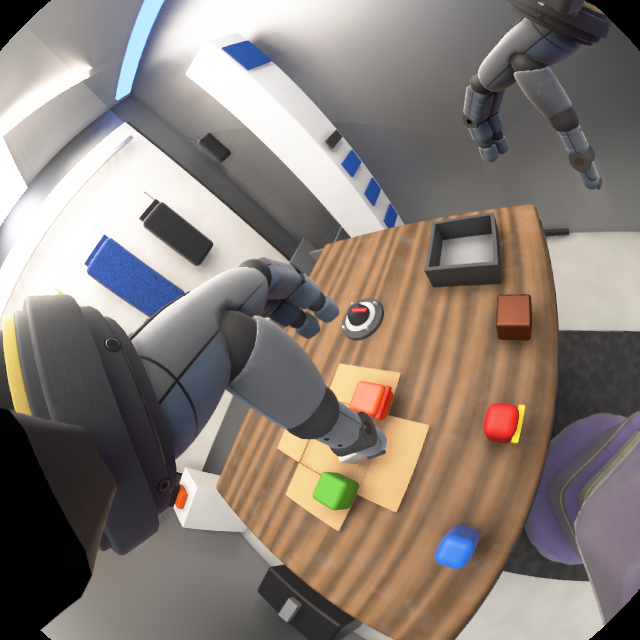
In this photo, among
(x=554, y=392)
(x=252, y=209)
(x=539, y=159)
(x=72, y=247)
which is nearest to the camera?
(x=554, y=392)

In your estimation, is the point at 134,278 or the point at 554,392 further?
the point at 134,278

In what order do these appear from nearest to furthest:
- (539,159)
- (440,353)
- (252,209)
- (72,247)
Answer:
(440,353) < (539,159) < (72,247) < (252,209)

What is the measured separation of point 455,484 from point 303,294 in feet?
1.132

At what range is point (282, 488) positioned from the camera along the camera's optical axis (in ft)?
1.486

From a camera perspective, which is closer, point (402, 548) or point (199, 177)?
point (402, 548)

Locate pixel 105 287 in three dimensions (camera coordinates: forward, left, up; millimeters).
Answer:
(1043, 1200, 182)

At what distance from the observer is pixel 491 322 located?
1.194 ft

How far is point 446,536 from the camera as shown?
0.189 m

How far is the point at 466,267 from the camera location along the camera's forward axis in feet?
1.284

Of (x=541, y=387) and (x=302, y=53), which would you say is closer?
(x=541, y=387)

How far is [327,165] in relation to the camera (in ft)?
3.417

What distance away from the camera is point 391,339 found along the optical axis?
0.491 meters

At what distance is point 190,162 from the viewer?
4.877 ft

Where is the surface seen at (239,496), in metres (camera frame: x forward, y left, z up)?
(0.508, 0.204, -0.448)

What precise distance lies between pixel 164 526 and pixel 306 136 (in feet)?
7.462

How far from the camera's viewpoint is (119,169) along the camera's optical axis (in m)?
1.073

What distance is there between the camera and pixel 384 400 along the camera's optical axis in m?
0.383

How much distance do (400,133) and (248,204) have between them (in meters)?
1.328

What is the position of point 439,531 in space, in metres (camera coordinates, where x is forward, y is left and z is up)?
(0.241, -0.171, -0.303)

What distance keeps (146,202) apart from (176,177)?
0.291 m

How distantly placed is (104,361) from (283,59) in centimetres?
151.2

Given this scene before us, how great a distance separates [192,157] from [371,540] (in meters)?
2.275
